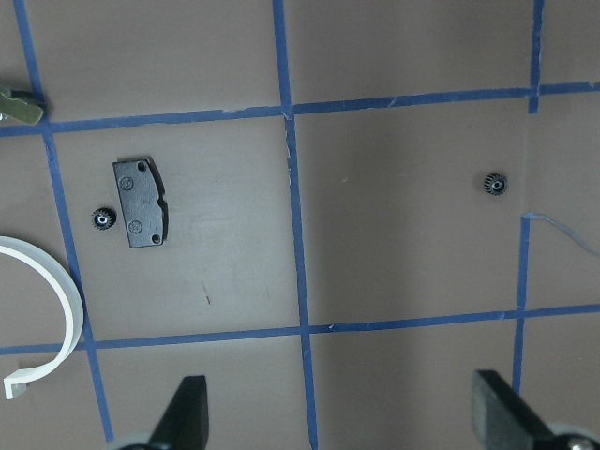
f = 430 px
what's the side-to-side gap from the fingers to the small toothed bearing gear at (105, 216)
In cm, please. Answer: left by 21.5 centimeters
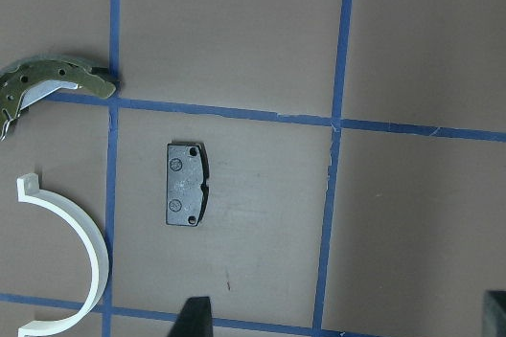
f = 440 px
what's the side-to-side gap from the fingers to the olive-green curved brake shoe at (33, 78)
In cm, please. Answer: left by 30.0 centimeters
